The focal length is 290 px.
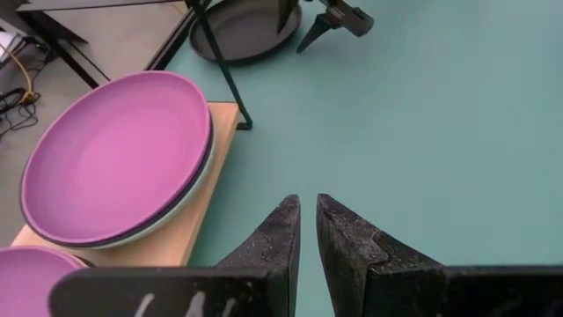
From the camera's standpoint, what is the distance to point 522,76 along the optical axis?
0.36 metres

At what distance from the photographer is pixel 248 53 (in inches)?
18.40

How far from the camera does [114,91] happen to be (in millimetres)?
326

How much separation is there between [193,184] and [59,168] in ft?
0.51

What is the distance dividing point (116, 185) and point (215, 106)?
14.1 cm

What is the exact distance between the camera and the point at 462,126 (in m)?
0.34

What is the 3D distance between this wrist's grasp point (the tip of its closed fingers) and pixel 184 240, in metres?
0.20

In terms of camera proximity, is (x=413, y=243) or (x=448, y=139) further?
(x=448, y=139)

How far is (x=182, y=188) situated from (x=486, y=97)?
0.37m

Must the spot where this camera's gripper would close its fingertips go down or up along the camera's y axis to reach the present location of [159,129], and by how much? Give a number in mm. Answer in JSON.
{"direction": "up", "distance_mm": 53}

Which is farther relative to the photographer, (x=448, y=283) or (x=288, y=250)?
(x=288, y=250)

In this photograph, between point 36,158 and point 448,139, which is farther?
point 448,139

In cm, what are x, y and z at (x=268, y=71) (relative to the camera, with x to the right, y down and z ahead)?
(-2.4, -13.9, 44.4)

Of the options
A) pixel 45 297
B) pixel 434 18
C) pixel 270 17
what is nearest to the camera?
pixel 45 297

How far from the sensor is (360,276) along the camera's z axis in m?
0.06

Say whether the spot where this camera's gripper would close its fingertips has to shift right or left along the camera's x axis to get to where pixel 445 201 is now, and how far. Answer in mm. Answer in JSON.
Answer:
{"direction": "right", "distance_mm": 156}

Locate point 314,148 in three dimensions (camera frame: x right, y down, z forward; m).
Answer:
(0.038, -0.016, 0.353)

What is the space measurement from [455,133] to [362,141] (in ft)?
0.35

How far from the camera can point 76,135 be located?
1.026ft

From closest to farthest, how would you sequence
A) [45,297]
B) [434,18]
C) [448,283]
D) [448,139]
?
[448,283]
[45,297]
[448,139]
[434,18]

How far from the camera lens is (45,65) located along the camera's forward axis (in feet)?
7.77

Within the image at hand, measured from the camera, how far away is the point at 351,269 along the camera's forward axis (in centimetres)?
6.8

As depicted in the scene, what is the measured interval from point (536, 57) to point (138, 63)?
221.5 cm

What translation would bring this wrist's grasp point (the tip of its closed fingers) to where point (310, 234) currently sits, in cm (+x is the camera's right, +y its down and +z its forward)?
(1.8, 5.7, 18.5)

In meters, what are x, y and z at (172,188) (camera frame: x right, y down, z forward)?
(-0.102, 0.025, 0.260)

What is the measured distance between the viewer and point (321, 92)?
0.40 meters
